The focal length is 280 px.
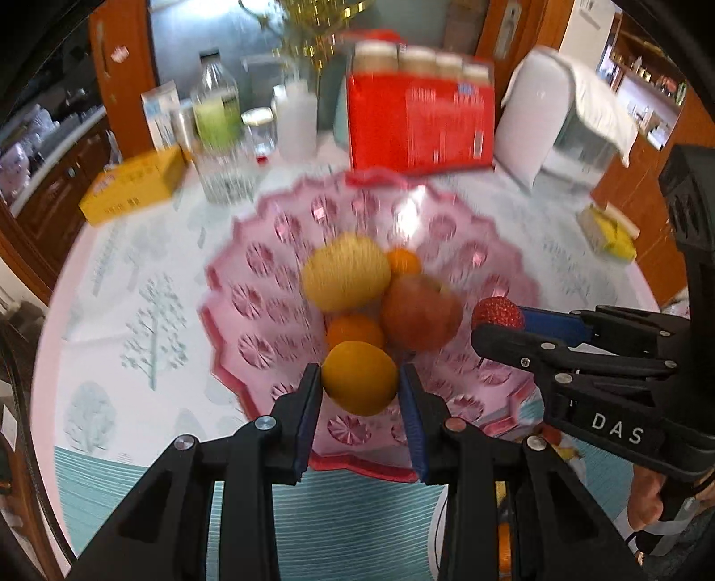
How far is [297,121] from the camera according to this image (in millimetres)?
329

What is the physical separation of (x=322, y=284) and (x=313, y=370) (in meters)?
0.10

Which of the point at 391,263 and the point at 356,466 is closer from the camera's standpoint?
the point at 356,466

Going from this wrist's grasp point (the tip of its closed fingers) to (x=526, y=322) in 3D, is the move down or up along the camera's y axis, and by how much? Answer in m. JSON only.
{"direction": "up", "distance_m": 0.023}

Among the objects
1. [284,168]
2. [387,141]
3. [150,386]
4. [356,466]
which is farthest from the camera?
[284,168]

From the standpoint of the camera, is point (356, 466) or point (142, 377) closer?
point (356, 466)

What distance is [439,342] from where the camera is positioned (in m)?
0.21

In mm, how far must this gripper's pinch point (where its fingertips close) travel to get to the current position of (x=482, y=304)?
81

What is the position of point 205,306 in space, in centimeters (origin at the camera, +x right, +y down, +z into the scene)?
(-10.3, 0.2, 16.8)

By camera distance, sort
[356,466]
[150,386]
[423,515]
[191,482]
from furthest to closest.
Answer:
1. [150,386]
2. [423,515]
3. [356,466]
4. [191,482]

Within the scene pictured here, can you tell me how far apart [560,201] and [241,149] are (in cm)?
60.4

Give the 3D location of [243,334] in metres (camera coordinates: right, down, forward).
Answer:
(-0.080, 0.022, 0.183)

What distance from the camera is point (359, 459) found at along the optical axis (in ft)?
0.45

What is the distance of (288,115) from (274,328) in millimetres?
307

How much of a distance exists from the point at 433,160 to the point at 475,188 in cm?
9.8

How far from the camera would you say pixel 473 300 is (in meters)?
0.25

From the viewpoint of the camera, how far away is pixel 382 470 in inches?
5.14

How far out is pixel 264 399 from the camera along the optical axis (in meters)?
0.15

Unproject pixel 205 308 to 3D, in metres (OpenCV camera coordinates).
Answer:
(-0.103, 0.003, 0.168)

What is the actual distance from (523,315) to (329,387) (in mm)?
124

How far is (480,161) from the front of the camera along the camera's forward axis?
1.286ft

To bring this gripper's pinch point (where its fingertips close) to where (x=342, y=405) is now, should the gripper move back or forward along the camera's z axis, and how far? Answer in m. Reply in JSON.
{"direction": "back", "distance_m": 0.020}

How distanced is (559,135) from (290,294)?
0.48m

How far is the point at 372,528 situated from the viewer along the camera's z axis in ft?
0.53

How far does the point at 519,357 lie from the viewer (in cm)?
10.7

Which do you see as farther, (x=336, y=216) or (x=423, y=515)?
(x=336, y=216)

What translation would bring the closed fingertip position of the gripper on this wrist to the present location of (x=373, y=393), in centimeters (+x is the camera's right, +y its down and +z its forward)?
(0.7, 0.2, -2.3)
